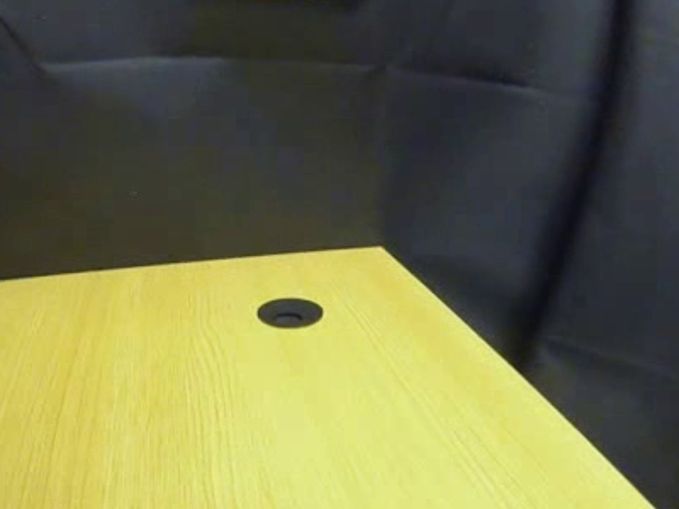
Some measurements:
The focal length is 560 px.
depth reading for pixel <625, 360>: 51.0 centimetres
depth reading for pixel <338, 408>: 31.9 centimetres
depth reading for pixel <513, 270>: 57.9 centimetres
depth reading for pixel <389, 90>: 49.7 centimetres
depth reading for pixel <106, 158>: 44.6 centimetres
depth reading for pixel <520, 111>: 52.7 centimetres
